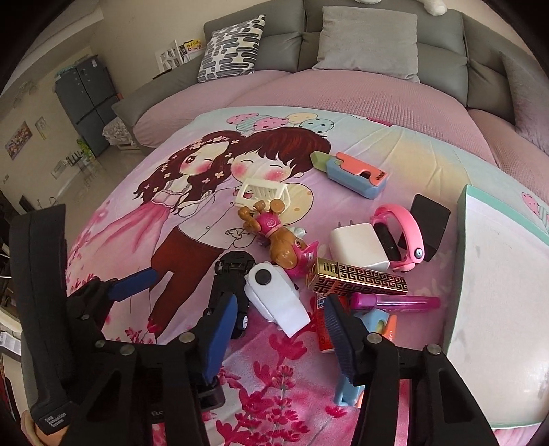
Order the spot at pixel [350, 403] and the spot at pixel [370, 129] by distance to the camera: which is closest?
the spot at pixel [350, 403]
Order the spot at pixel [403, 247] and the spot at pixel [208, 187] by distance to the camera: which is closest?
the spot at pixel [403, 247]
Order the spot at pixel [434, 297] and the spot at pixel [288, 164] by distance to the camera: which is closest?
the spot at pixel [434, 297]
